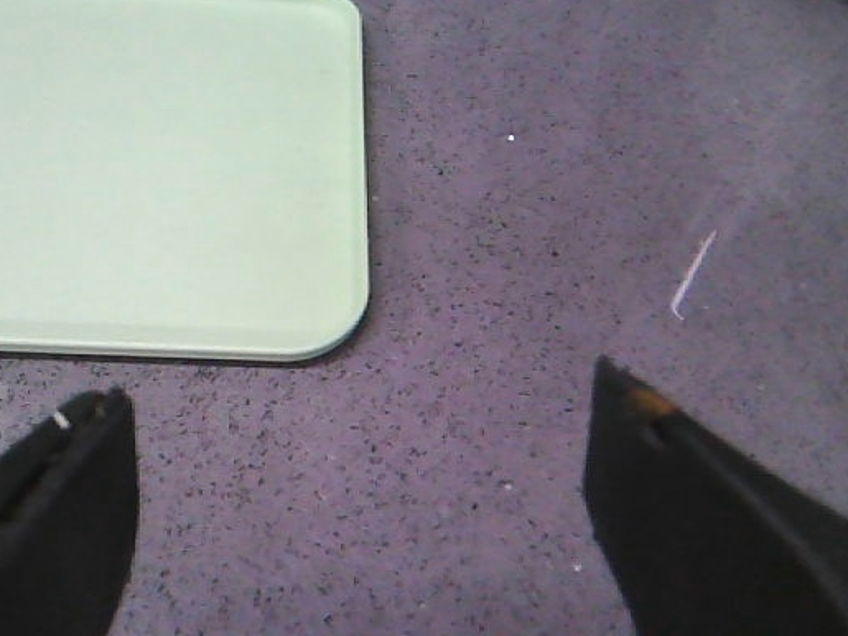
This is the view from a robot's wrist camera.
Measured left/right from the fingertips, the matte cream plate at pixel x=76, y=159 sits 5.1 inches left.
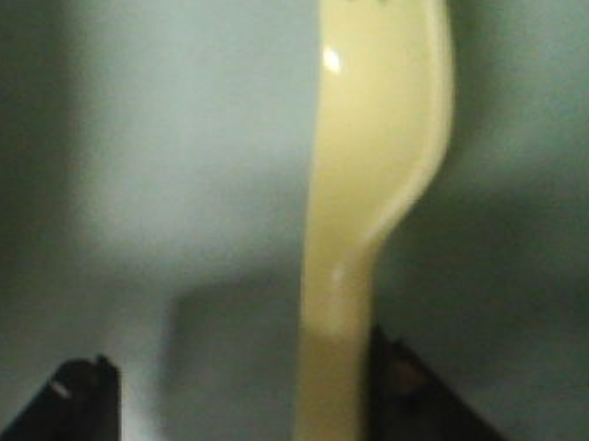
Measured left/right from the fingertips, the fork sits 0.8 inches right.
